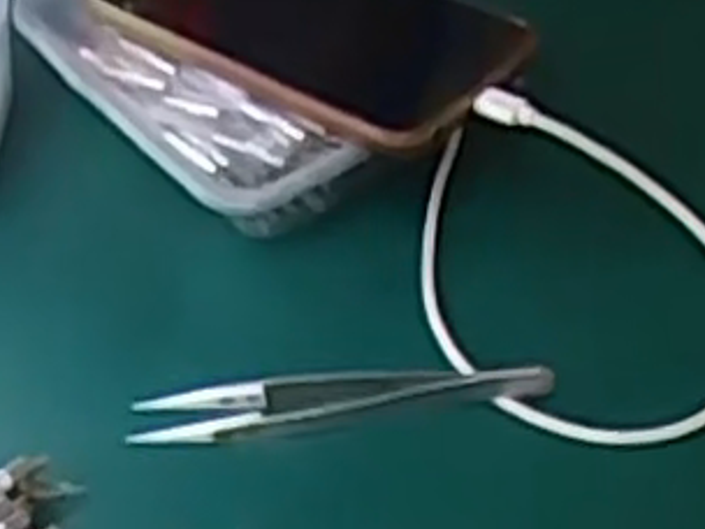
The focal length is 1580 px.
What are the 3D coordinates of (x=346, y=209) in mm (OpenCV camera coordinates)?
(-2, -19, 545)

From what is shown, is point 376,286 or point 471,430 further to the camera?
point 376,286

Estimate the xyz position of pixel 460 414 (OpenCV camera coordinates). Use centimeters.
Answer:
(3.2, 4.4, 46.9)

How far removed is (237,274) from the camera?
0.57 metres

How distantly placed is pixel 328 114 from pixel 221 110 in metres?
0.05

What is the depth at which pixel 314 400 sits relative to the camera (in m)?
0.48

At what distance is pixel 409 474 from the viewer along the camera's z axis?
0.46 meters

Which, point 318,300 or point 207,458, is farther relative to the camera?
point 318,300

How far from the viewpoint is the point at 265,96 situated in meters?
0.54

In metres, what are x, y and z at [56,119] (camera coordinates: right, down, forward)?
(-0.113, -0.055, 0.600)

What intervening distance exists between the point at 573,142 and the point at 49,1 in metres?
0.23

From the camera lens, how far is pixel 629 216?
512 mm

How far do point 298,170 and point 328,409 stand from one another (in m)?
0.09

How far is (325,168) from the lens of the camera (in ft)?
1.71

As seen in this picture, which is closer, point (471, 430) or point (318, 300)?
point (471, 430)

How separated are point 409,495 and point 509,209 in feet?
0.38

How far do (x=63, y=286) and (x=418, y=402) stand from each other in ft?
0.57

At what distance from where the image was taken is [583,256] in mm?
521

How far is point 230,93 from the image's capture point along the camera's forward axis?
551 millimetres

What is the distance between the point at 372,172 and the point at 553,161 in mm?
61

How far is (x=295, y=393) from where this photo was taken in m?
0.48
